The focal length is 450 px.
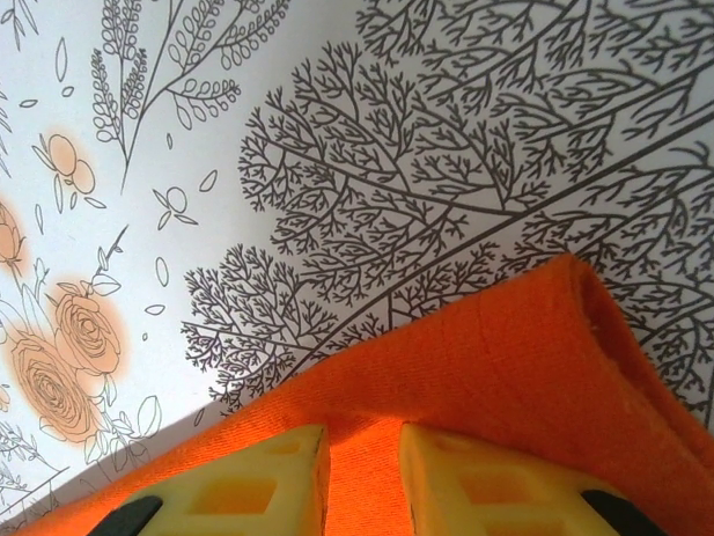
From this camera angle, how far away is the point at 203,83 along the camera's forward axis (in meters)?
0.085

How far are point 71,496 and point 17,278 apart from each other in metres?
0.098

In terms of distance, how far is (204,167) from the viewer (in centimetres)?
9.2

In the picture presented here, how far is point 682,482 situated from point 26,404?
202 mm

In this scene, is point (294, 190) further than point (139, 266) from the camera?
No

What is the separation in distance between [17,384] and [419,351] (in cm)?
16.4

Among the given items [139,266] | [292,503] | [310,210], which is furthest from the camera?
[139,266]

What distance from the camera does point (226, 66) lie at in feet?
0.267

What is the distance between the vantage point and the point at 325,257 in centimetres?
8.6

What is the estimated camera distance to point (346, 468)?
10.1 centimetres

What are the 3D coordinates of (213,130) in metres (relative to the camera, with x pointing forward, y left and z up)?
(0.087, 0.028, 0.027)

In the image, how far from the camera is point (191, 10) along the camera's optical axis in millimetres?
80

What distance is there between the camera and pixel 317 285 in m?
0.089

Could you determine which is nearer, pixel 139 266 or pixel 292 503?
pixel 292 503

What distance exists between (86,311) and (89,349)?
13 millimetres

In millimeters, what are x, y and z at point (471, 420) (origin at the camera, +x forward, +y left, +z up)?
(79, -20, -27)

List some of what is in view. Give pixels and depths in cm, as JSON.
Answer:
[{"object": "printed worktop", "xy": [338, 132], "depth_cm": 7.6}, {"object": "orange t-shirt", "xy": [512, 364], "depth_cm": 7.0}]

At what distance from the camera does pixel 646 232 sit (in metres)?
0.061
